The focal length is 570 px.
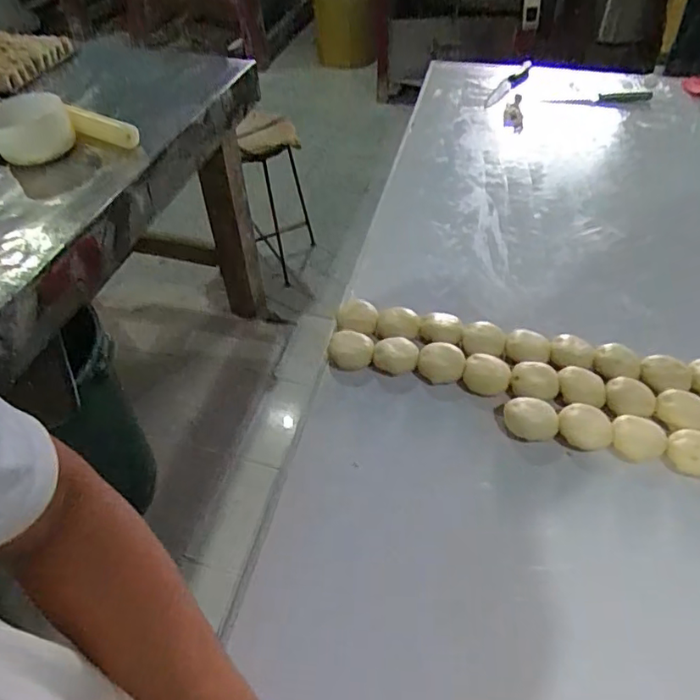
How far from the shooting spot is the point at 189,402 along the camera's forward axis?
176.5 centimetres

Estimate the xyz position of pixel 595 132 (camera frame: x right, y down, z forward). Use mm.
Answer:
(580, -514, 1341)

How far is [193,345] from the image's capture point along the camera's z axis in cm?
199.5

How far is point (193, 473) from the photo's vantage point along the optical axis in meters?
1.618

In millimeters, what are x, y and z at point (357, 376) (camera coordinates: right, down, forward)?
(10, 37, 779)

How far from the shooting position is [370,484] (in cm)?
74.6

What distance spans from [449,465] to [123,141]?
1008mm

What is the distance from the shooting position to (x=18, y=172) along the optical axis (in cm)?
120.7

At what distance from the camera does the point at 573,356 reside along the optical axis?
2.630 ft

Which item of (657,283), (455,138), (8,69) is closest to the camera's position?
(657,283)

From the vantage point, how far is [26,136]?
4.061 ft

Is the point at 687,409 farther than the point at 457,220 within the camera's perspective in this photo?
No

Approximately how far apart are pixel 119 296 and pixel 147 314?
0.141 metres

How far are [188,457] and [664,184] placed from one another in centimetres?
137.8

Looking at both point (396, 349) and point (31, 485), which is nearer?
point (31, 485)

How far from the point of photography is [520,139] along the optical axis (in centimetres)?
136.0

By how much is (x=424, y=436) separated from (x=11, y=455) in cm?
51.6

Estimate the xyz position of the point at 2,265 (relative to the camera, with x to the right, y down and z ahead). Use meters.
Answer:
(-0.630, -0.153, 1.029)

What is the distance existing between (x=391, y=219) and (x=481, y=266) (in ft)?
0.759

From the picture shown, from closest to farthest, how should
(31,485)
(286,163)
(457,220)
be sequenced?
1. (31,485)
2. (457,220)
3. (286,163)

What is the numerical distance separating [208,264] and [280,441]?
2.805ft

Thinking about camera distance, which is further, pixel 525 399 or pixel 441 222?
pixel 441 222

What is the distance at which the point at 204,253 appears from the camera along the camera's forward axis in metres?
2.085
